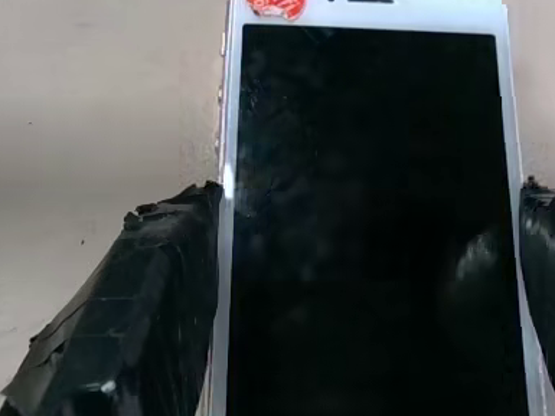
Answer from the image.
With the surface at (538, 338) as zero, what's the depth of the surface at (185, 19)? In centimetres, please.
2.3
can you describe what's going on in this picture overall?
a white-framed phone with a dark screen sits between two gripper fingers wrapped in black tape. there's a red and white sticker near its top edge, and the surface behind it is plain and pale beige.
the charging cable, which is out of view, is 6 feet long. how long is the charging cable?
the charging cable is 6 feet long.
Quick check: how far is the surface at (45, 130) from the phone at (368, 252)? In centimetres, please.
6.4
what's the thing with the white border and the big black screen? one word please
phone
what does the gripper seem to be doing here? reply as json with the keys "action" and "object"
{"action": "gripping or lining up to grip", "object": "phone"}
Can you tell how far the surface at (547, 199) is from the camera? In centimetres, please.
9.1
